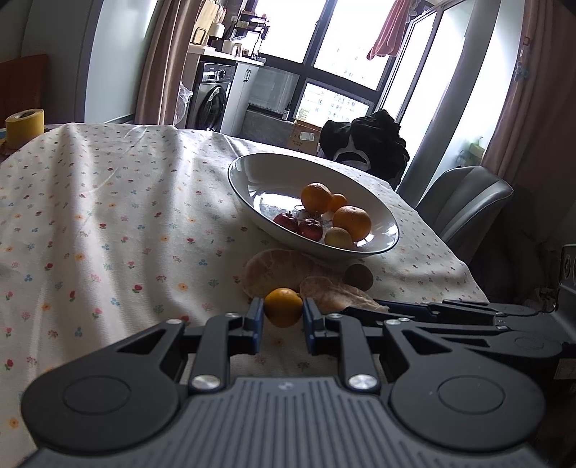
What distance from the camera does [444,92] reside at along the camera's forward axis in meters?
0.998

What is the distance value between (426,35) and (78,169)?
2243 mm

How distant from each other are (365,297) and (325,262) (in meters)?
0.064

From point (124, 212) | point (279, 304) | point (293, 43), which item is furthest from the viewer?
point (293, 43)

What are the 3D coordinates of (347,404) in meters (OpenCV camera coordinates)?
(0.015, 0.038, 0.052)

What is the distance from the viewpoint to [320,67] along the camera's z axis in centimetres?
229.4

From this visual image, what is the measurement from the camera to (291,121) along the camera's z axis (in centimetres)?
262.3

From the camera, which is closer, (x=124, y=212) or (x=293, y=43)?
(x=124, y=212)

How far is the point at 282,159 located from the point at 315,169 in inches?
2.04

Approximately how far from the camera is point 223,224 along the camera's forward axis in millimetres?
258

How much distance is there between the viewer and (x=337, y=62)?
2.233 metres

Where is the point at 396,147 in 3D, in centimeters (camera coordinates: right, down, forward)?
(52.9, -43.4, 112.1)

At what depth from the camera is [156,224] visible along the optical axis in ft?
0.729

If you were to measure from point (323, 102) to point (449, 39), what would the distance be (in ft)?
5.227

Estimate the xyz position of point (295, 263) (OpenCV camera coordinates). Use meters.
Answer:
(0.010, 0.019, 0.216)

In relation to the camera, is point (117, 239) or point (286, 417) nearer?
point (286, 417)

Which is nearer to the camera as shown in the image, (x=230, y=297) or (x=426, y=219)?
(x=230, y=297)

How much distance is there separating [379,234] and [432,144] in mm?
1129

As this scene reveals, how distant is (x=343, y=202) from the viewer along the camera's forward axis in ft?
1.089

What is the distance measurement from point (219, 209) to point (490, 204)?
3.059 feet

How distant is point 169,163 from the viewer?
313 mm

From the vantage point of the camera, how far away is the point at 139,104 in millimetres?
921

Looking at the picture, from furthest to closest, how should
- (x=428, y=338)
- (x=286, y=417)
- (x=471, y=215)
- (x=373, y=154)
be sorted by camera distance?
(x=373, y=154), (x=471, y=215), (x=428, y=338), (x=286, y=417)
